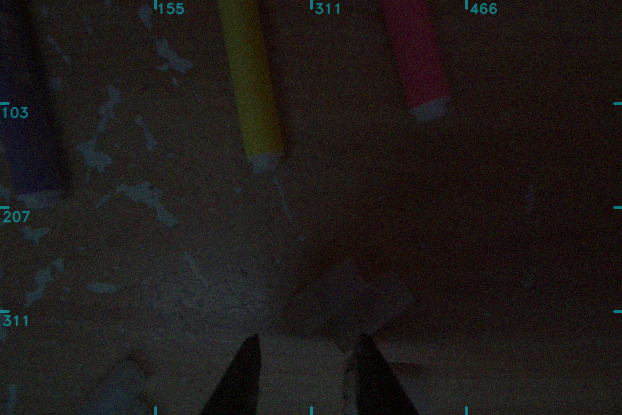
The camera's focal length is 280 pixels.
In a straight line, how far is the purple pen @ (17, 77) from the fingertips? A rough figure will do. 0.15 metres
